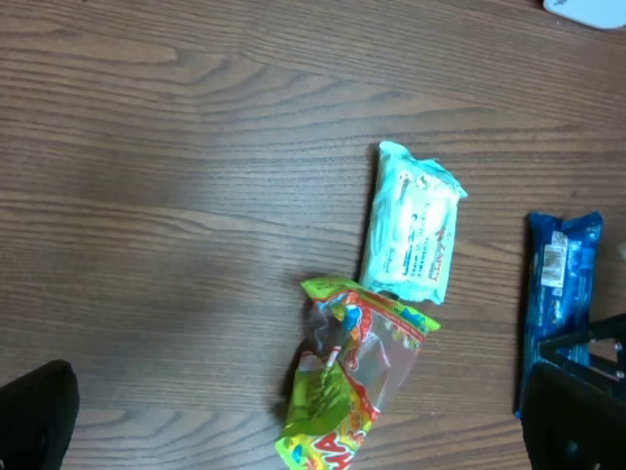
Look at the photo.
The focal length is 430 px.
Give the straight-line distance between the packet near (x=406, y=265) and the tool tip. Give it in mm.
262mm
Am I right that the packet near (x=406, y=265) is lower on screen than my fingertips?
no
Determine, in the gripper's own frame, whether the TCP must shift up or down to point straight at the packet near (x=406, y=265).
down
